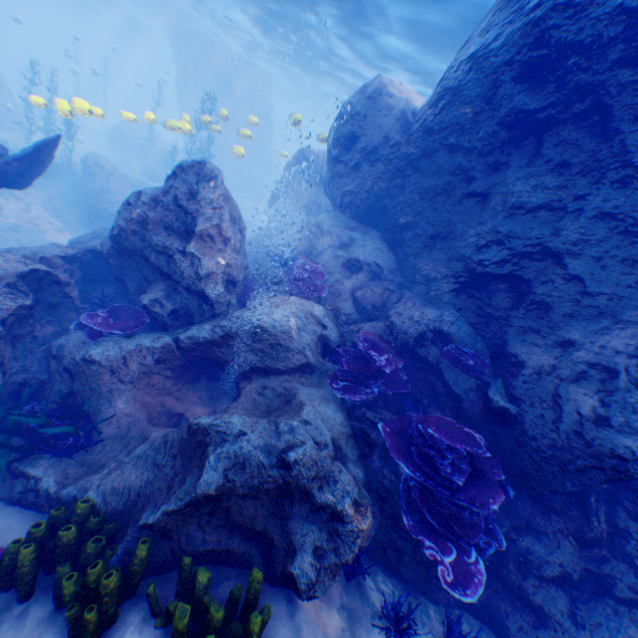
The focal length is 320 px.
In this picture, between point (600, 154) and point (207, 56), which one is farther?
point (207, 56)

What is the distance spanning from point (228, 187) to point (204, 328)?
35125 mm

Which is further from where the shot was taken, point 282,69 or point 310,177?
point 282,69

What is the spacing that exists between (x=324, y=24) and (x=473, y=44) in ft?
53.6

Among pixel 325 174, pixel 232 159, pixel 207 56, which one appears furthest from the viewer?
pixel 232 159

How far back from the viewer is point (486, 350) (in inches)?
236

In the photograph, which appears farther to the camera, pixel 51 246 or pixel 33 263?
pixel 51 246

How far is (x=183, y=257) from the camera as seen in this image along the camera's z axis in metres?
6.27

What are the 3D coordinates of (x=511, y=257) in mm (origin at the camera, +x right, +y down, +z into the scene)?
(3416, -1086, 5648)

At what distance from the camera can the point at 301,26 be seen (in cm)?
1934

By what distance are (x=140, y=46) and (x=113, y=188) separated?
171 feet

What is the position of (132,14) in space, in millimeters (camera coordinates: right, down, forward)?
(-19153, -31206, 32688)

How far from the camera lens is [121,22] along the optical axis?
38.7 meters

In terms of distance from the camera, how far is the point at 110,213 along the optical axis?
17.9 m

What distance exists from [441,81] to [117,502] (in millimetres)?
9553

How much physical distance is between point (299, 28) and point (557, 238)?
894 inches

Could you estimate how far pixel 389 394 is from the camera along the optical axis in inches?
251

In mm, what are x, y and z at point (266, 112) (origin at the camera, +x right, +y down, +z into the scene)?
(-5727, -22635, 34906)

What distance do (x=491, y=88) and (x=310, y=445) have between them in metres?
6.88

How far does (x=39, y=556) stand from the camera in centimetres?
326

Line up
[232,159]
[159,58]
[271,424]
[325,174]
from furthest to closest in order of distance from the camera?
[159,58] > [232,159] > [325,174] > [271,424]

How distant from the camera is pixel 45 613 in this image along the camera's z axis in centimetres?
313

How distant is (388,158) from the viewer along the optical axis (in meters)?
7.96
